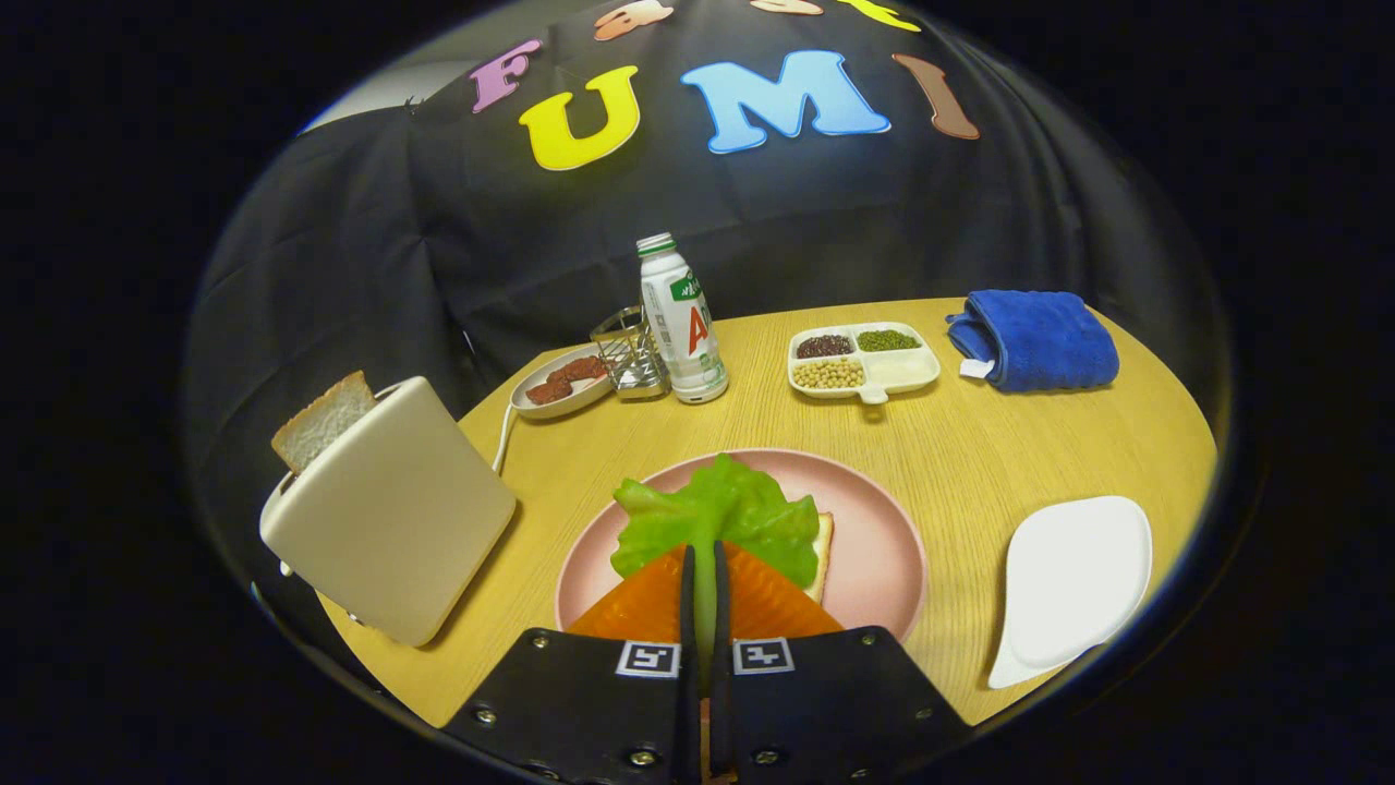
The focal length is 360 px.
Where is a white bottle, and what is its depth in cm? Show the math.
Location: (681, 322)
Edges: (650, 329), (708, 309)
Size in the image = sqrt((708 - 650)^2 + (329 - 309)^2) = 61 px
Actual size: about 6.4 cm
Depth = focal length * actual size / size in the image = 360 * 6.4 / 61 = 37.8 cm
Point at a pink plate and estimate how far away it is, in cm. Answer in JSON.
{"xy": [896, 545], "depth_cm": 16.1}
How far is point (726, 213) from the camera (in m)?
0.602
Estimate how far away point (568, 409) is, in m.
0.446
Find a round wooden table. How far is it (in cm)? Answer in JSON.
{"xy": [981, 447], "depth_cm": 22.4}
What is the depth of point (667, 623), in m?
0.084
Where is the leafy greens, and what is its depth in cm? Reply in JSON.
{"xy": [719, 512], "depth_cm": 15.9}
